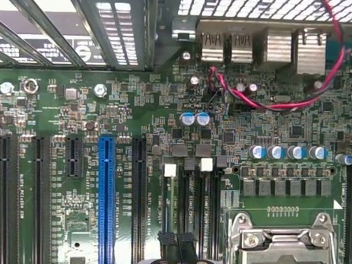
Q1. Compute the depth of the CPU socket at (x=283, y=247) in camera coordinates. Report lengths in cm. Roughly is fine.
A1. 19 cm

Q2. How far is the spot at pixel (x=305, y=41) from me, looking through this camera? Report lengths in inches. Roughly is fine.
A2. 7 in

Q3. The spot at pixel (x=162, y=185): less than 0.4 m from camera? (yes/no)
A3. yes

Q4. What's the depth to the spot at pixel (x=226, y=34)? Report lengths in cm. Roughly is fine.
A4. 18 cm

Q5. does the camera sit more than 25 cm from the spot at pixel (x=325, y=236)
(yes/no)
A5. no

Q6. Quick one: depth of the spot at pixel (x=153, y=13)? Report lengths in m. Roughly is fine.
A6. 0.11 m

